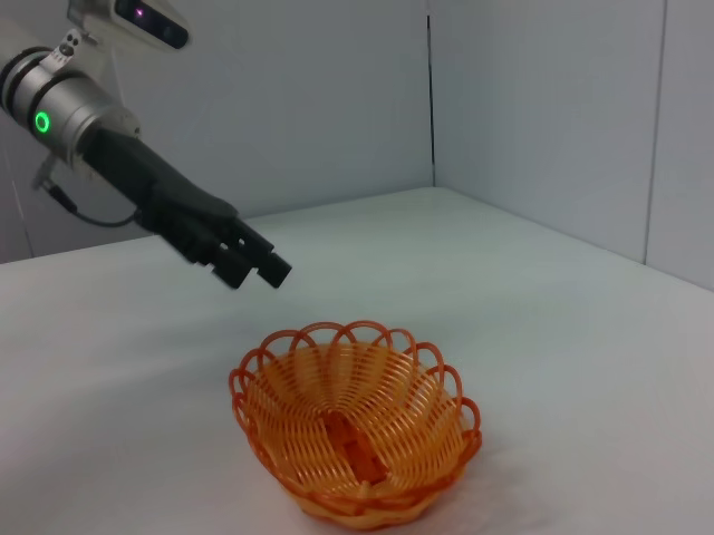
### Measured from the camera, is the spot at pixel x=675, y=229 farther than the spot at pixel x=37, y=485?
Yes

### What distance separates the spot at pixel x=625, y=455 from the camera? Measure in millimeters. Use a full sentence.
In camera coordinates, the spot at pixel x=625, y=455 has a depth of 373 millimetres.

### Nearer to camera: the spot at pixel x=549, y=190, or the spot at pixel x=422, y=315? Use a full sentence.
Looking at the spot at pixel x=549, y=190 and the spot at pixel x=422, y=315, the camera sits closer to the spot at pixel x=422, y=315.

